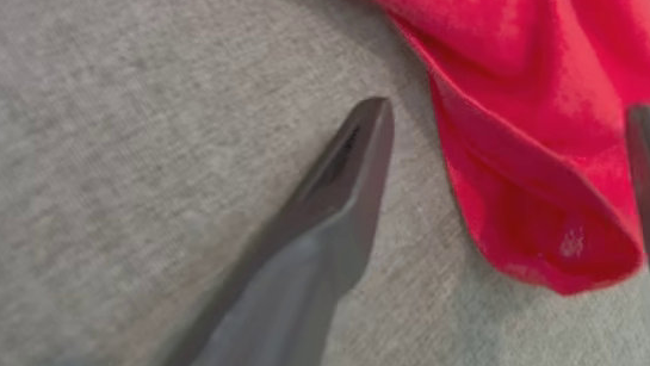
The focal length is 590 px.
- Hey, which is nearer the camera, the surface at 143,310 or the surface at 519,101?
- the surface at 143,310
- Could you estimate how far the surface at 385,364 is from the camera (cm)? A rough figure will do.
- 10 centimeters
- Work out how far the surface at 271,199 is from the surface at 519,101. (in cm) A rough figure will do.
- 5 centimeters
- From this vantage point, how far off is the surface at 271,199 (cm)? A rough figure will do.
- 10 centimeters
- Please report the distance between the lens and the surface at 258,353. (in cm) A rough figure will do.
- 7 centimeters
- i need the depth for the surface at 471,272
(in cm) A rough figure will do.
- 12 centimeters
